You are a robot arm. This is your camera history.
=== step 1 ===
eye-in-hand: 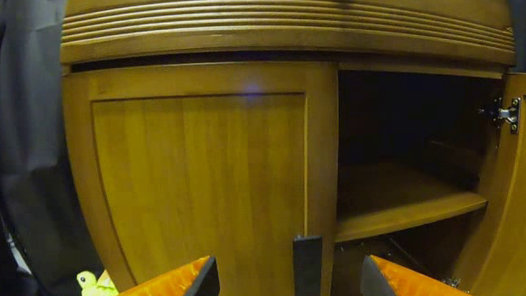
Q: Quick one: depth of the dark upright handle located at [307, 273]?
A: ~30.5 centimeters
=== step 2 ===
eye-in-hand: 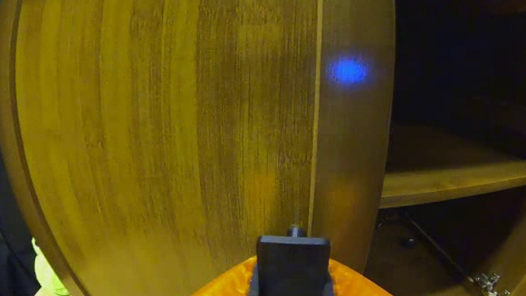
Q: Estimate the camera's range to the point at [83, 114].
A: ~13.5 centimeters
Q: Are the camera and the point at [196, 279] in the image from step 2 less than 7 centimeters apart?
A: No
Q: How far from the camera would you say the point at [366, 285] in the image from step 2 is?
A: ~10.2 centimeters
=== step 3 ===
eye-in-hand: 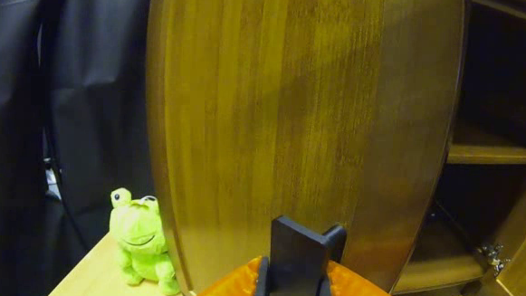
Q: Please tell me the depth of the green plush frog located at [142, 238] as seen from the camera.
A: ~19.9 centimeters
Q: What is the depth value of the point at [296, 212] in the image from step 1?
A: ~29.1 centimeters
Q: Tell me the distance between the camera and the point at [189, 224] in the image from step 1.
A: ~28.3 centimeters
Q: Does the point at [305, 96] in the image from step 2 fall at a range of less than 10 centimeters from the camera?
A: No
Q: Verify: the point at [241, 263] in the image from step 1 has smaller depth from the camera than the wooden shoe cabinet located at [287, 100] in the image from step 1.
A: No
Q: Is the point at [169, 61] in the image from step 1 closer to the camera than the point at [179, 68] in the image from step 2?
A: No
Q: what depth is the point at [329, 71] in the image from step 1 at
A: ~25.2 centimeters
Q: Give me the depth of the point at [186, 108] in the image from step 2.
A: ~13.2 centimeters
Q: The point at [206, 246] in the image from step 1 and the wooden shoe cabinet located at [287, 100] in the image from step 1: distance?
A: ~19.2 centimeters
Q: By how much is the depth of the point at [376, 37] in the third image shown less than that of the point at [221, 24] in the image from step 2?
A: 4.0 centimeters
